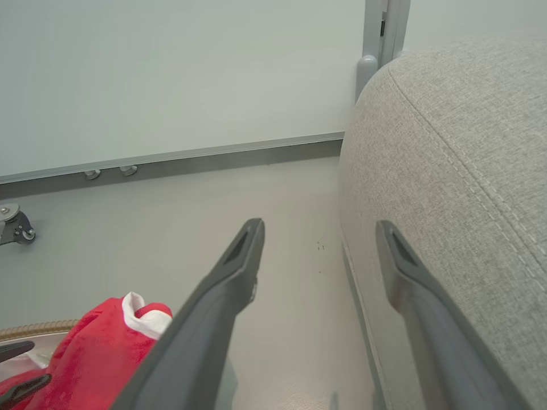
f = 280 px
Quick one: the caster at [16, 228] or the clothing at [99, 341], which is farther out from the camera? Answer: caster
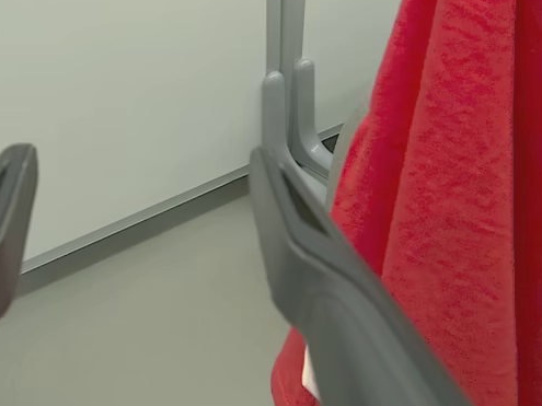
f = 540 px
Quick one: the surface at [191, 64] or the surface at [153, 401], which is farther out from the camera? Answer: surface at [191, 64]
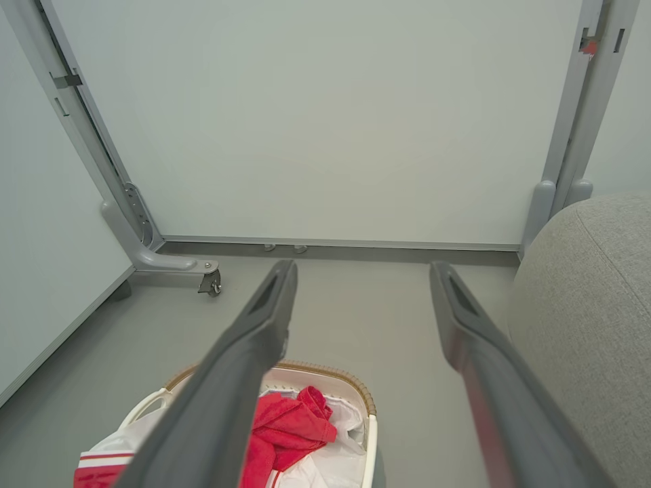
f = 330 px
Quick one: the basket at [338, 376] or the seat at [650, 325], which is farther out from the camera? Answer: basket
